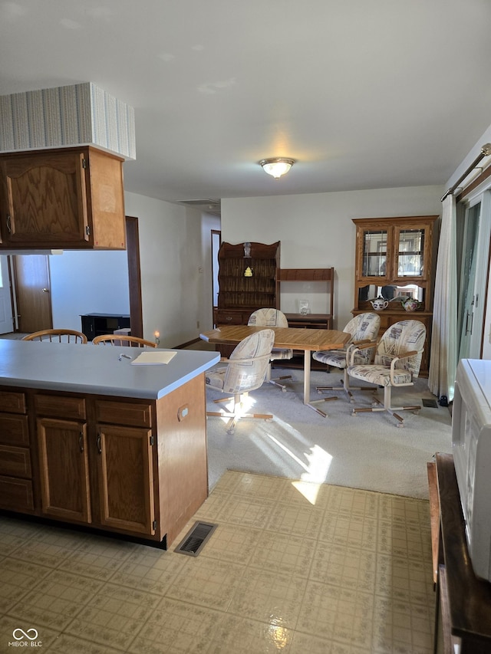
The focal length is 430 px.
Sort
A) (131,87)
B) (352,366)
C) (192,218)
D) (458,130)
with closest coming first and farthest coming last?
(131,87) → (458,130) → (352,366) → (192,218)

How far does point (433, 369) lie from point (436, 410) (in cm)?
60

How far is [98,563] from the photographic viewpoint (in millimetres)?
2086

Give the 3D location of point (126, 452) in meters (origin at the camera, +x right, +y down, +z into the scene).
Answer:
(-0.56, 0.59, 2.05)

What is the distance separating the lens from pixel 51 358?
2.54 m

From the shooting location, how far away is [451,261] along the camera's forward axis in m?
4.26

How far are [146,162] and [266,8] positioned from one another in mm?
2719

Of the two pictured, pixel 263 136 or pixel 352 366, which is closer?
pixel 263 136

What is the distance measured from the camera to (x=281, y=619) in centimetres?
176

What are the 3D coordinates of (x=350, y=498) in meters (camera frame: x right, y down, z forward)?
(0.64, 1.05, 2.65)

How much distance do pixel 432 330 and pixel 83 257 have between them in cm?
622

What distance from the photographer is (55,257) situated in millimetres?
8352

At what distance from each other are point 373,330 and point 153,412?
3213mm

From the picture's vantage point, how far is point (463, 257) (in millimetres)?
4500

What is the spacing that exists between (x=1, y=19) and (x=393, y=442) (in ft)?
11.5

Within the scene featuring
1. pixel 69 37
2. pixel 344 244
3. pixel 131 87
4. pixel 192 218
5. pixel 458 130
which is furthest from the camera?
pixel 192 218

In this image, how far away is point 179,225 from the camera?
23.8ft

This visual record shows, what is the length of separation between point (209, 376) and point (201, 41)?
8.24 feet

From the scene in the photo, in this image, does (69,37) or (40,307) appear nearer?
(69,37)

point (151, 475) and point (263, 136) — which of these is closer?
point (151, 475)

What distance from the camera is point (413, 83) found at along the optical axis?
236 cm

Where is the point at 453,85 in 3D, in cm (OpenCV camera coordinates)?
(114, -132, 238)

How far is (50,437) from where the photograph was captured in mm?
2176
